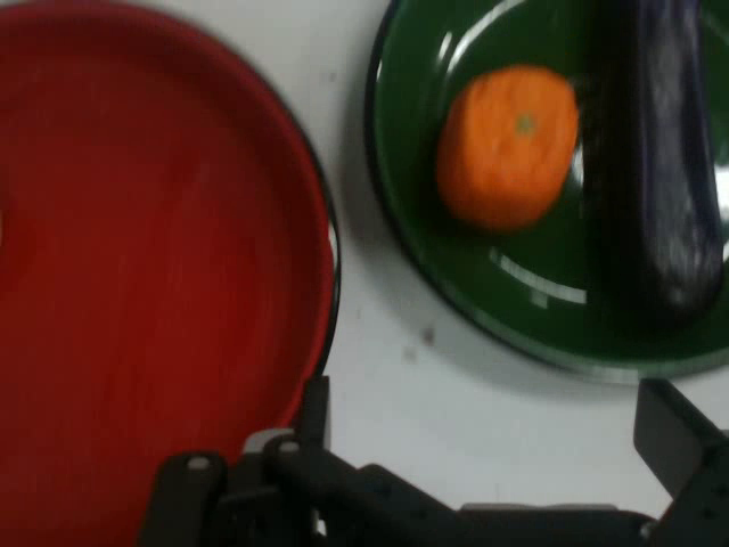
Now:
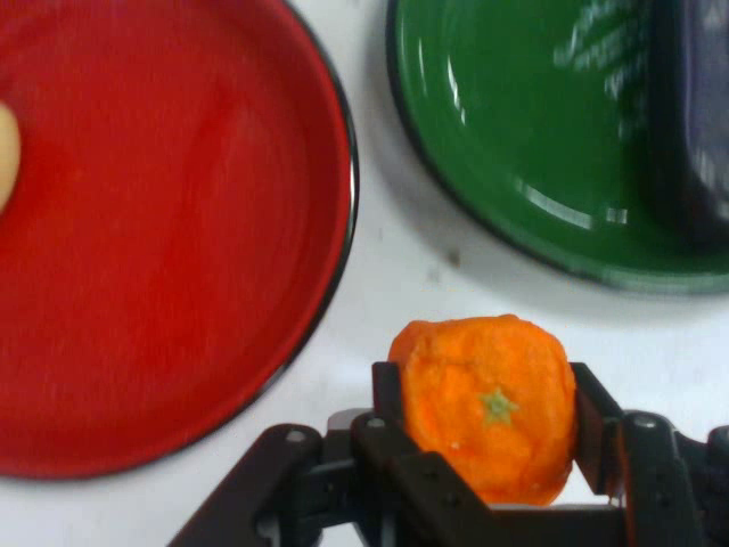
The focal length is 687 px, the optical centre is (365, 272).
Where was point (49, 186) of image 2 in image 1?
[29, 265]
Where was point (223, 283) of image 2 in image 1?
[205, 362]
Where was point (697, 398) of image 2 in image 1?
hidden
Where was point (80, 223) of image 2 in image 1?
[60, 303]
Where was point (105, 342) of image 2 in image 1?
[86, 422]
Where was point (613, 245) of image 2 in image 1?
[577, 329]
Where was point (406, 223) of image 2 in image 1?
[383, 304]
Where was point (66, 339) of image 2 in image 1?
[46, 419]
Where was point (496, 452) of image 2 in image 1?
out of view
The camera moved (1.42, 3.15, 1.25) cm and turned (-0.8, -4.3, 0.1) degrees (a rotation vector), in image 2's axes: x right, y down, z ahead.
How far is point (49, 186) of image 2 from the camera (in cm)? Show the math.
Same point in image 1: (29, 265)
Lens distortion: small
Corrected for the turn = (29, 265) rotated by (0.8, 4.3, -0.1) degrees = (91, 256)
Disparity in y = 256 - 186 = 70 px
Pixels from centre = 256 - 272 = -16 px
Depth = (focal length * move down - pixels from centre * move ahead) / disparity = (687 * 3.15 - (-16) * 1.25) / 70 = (2164.05 - (-20)) / 70 = 2184.05 / 70 = 31.2 cm
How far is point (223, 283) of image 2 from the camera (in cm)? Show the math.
Same point in image 1: (205, 362)
Lens distortion: small
Corrected for the turn = (205, 362) rotated by (0.8, 4.3, -0.1) degrees = (259, 351)
Disparity in y = 351 - 283 = 68 px
Pixels from centre = 351 - 272 = 79 px
Depth = (focal length * move down - pixels from centre * move ahead) / disparity = (687 * 3.15 - 79 * 1.25) / 68 = (2164.05 - 98.75) / 68 = 2065.3 / 68 = 30.4 cm
